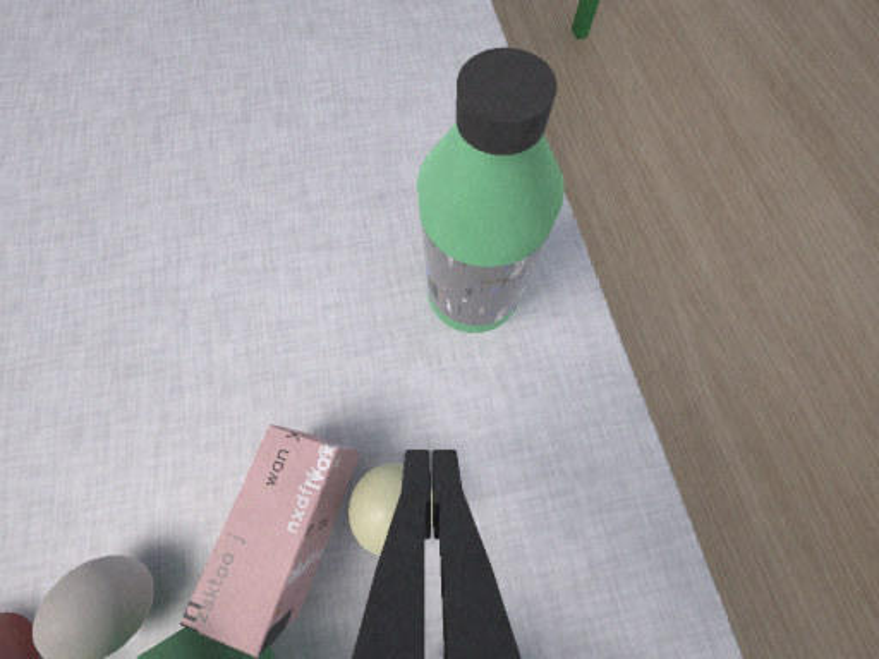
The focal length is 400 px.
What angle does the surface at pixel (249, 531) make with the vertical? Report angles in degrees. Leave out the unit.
90
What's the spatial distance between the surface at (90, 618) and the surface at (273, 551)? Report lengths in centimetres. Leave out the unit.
8.5
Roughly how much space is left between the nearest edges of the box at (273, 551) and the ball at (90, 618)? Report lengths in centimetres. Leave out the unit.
3.4
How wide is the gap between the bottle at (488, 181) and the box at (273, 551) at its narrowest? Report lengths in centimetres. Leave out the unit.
9.2
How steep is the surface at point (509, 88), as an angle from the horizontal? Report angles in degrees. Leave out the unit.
0
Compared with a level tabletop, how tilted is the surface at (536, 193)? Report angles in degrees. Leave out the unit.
60
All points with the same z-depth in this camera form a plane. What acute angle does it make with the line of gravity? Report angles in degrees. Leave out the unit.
71
